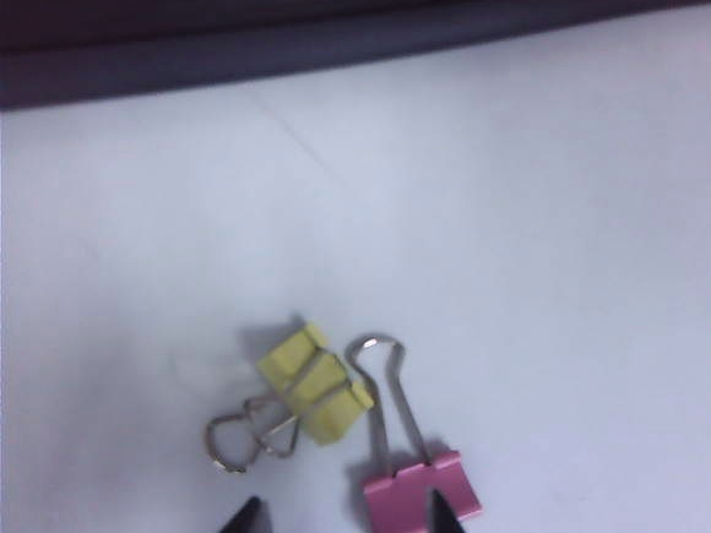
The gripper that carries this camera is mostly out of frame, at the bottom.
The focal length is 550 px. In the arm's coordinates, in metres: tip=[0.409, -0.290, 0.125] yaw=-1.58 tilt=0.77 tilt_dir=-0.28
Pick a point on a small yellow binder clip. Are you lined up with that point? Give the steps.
Small yellow binder clip: pixel (325, 402)
Going straight down, the gripper lands at: (323, 485)
Error right in the image ≈ -0.001 m
Error up in the image ≈ 0.018 m
Image right, in the arm's axes = (cos(yaw), sin(yaw)) = (cos(-1.58), sin(-1.58)) = (-0.009, -1.000)
Image up, in the arm's axes = (-sin(yaw), cos(yaw)) = (1.000, -0.009)
Move = error right × image right + error up × image up = -0.001 × (-0.009, -1.000) + 0.018 × (1.000, -0.009) = (0.018, 0.001) m
Target = tip + move = (0.409, -0.290) + (0.018, 0.001) = (0.427, -0.289) m
Distance to move = √(0.018² + 0.001²) = 0.018 m
Lined up (within 0.02 m)? 0.018 < 0.02, so yes
